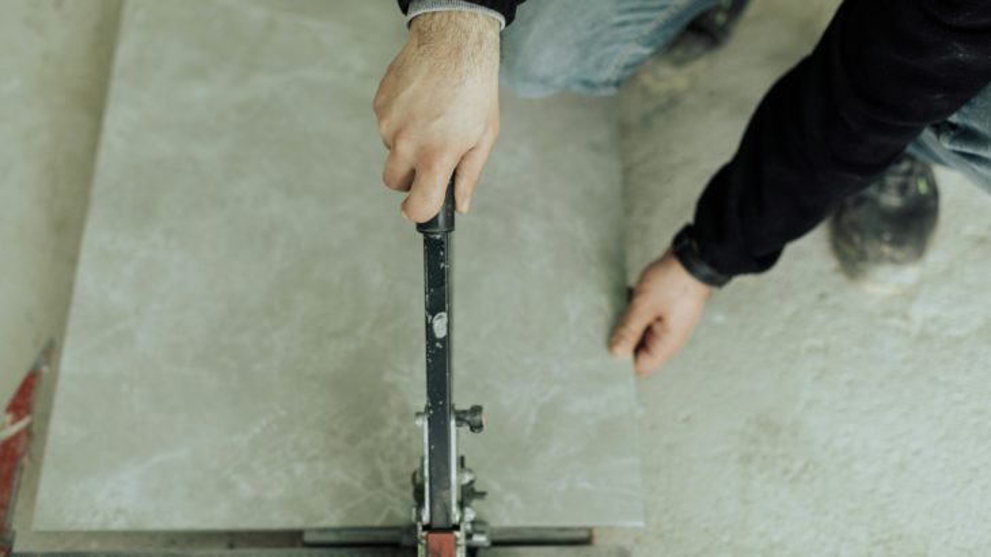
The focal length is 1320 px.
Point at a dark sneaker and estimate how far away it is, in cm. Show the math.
Location: (887, 227)
Opposite edges: (858, 281), (921, 162)
Apparent size = sqrt((921 - 858)**2 + (281 - 162)**2) = 135 px
Real size ~ 14.0 cm
Depth = focal length * real size / apparent size = 1320 * 14.0 / 135 = 136.9 cm
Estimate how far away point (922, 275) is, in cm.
136.7
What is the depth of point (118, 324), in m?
1.231
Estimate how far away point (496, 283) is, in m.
1.268
